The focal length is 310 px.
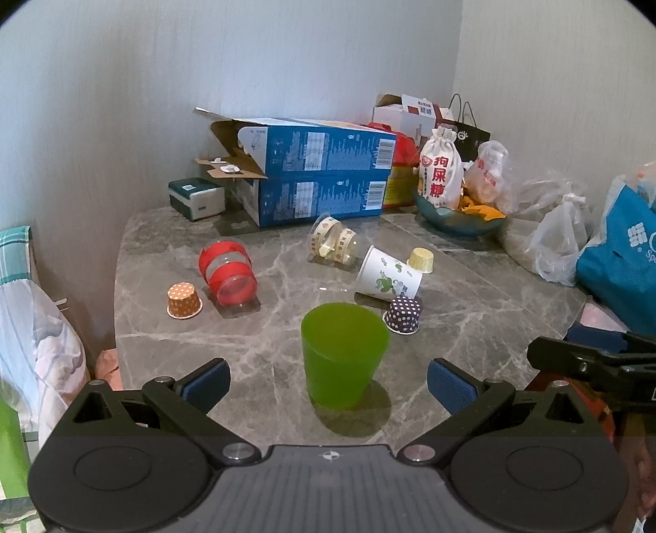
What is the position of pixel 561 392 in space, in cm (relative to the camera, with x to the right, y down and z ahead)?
(7.5, 3.2, 7.3)

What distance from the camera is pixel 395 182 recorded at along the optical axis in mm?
692

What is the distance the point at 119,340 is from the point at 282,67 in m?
0.707

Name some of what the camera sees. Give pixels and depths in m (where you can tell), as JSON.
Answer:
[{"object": "green plastic cup", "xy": [342, 354], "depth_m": 0.230}, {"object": "red-banded clear cup", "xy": [226, 272]}, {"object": "marble table", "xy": [471, 328], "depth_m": 0.384}]

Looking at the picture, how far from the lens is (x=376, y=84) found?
0.766m

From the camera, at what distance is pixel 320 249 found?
469mm

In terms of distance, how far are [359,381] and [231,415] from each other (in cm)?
11.8

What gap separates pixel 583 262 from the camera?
490mm

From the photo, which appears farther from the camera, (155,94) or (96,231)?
(96,231)

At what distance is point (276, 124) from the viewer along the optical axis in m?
0.460

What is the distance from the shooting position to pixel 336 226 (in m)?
0.461

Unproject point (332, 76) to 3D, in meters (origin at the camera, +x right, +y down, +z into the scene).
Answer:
(0.013, -0.591, 0.689)

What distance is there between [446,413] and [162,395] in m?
0.270

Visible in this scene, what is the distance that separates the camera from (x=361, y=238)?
0.577 metres

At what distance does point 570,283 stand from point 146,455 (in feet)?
2.458

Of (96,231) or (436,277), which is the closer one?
(436,277)

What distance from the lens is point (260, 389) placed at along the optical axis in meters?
0.277

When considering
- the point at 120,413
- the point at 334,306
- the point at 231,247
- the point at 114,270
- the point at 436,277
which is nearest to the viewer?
the point at 120,413
